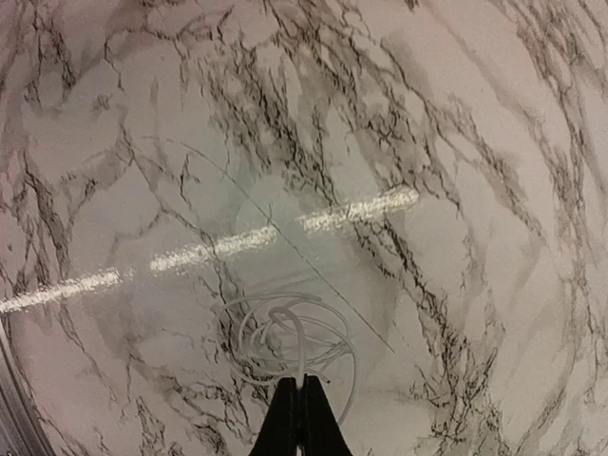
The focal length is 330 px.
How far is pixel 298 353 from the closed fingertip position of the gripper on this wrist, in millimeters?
100

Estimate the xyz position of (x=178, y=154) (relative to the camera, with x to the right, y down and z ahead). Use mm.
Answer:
(-74, -44, 192)

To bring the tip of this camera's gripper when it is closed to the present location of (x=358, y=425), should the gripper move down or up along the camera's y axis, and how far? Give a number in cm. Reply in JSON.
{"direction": "down", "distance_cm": 8.1}

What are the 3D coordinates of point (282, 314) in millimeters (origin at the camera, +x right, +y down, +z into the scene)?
(-8, 53, 190)

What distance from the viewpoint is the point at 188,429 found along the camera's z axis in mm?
186

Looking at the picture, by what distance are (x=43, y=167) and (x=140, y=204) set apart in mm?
93

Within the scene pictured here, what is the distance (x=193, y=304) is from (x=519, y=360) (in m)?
0.236

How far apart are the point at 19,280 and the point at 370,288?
10.12 inches

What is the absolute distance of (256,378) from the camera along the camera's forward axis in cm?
18.9

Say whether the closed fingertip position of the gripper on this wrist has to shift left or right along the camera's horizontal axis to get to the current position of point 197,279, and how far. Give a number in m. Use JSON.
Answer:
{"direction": "left", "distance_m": 0.061}

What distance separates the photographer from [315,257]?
19.2cm

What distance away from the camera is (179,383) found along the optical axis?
18.7 centimetres

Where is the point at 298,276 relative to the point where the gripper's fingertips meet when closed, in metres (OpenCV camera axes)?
(0.000, -0.022, 0.098)

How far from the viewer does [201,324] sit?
189mm

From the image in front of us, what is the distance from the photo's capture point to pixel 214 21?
7.70 inches

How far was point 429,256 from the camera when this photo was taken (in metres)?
0.193

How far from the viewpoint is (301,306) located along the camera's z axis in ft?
0.626

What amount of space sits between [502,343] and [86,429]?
0.318 meters

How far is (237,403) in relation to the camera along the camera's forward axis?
0.616 feet

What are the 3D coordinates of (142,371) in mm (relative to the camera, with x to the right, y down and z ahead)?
(-102, 97, 187)

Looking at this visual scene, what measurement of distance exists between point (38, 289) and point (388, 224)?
0.820 feet

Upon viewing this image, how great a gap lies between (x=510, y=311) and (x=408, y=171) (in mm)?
125
